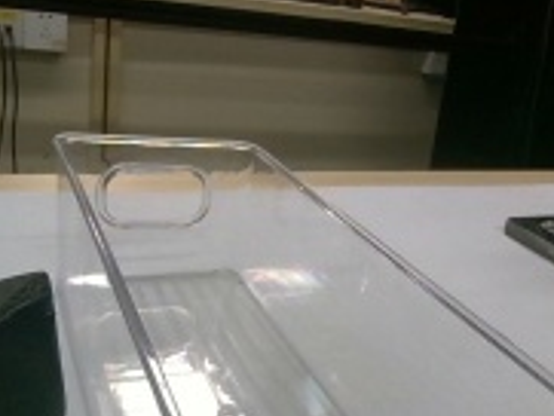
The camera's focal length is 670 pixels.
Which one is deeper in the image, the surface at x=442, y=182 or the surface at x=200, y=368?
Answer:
The surface at x=442, y=182 lies farther out.
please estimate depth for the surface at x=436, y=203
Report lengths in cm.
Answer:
Roughly 53.5 cm.
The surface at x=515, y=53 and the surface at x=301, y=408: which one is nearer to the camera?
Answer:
The surface at x=301, y=408 is in front.
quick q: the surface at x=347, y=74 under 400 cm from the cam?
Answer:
yep
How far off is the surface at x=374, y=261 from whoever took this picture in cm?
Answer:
23.7 cm.
